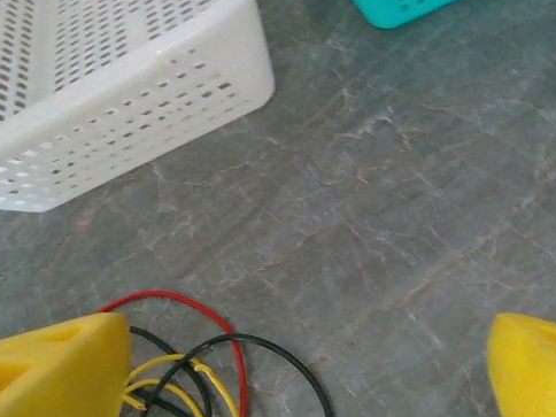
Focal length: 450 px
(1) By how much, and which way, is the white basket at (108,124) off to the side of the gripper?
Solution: 10.5 cm to the left.
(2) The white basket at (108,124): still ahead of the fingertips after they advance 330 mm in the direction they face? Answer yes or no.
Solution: no
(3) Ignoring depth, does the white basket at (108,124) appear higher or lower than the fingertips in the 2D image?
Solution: Higher.
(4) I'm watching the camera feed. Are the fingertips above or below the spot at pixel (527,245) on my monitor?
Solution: Below.
